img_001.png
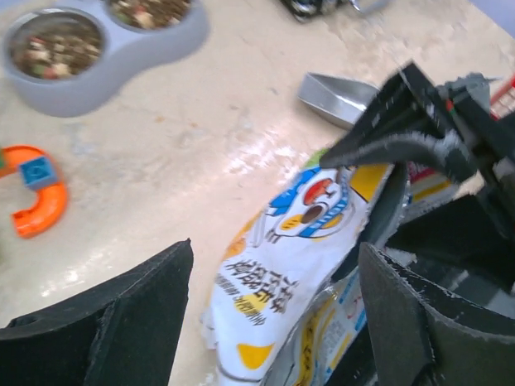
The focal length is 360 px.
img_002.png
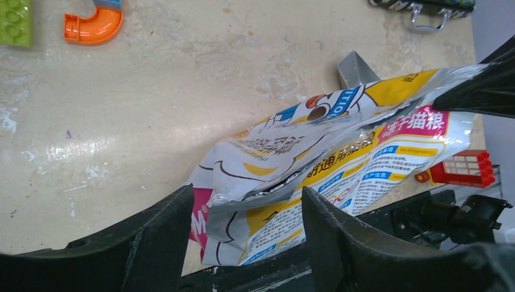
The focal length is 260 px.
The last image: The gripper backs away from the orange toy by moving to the right.
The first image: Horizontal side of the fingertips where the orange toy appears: left
